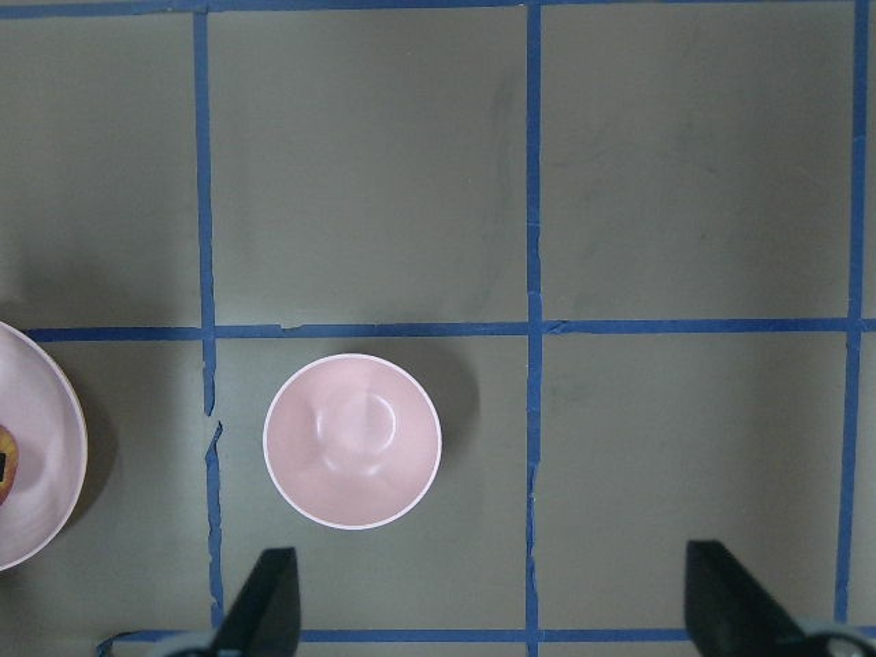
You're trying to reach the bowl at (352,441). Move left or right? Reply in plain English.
For the bowl, it's left.
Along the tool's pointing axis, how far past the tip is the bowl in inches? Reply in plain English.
12.1 inches in the pointing direction.
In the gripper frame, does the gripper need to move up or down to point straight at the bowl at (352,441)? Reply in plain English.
It's down.
